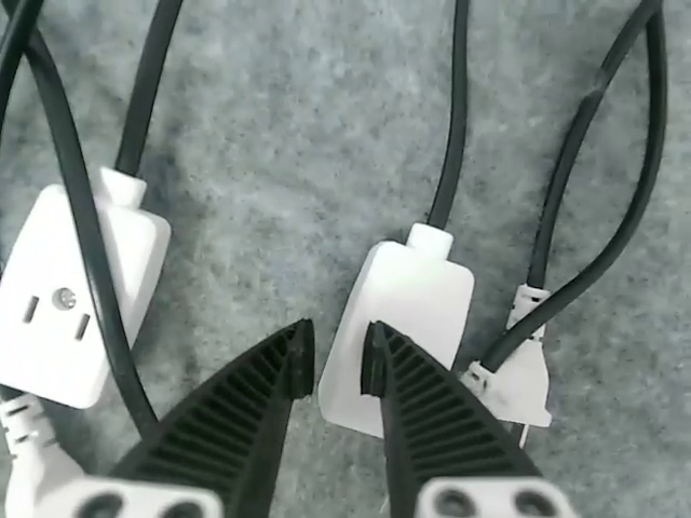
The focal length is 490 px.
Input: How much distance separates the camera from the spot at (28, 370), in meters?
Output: about 0.117 meters
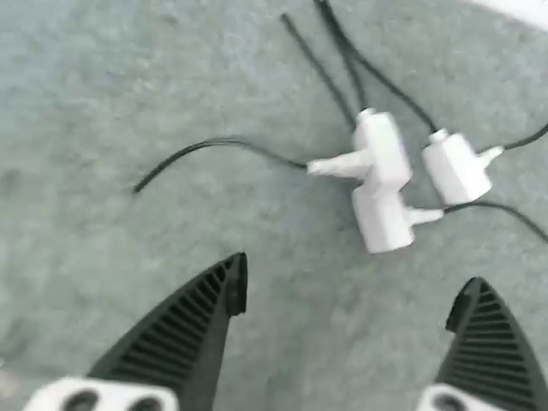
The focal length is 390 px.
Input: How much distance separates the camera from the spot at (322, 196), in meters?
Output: about 0.282 meters
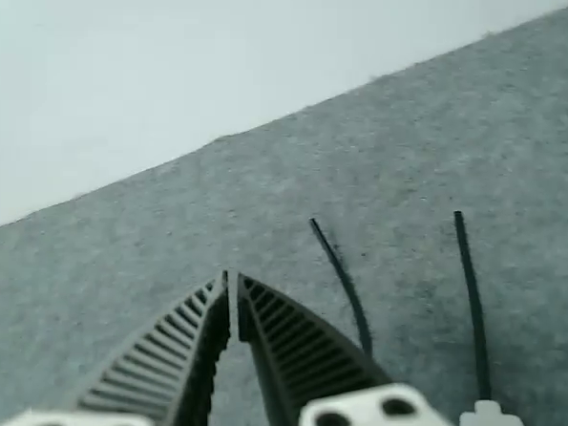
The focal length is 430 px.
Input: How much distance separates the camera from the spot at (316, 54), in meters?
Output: about 0.453 meters
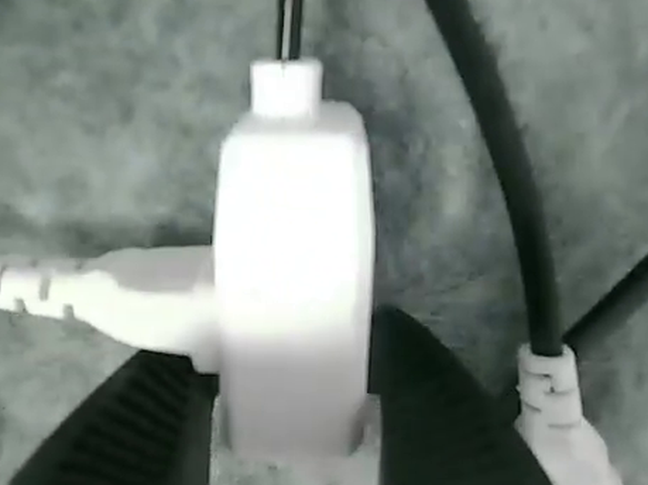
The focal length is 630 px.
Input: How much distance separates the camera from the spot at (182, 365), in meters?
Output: about 0.103 meters
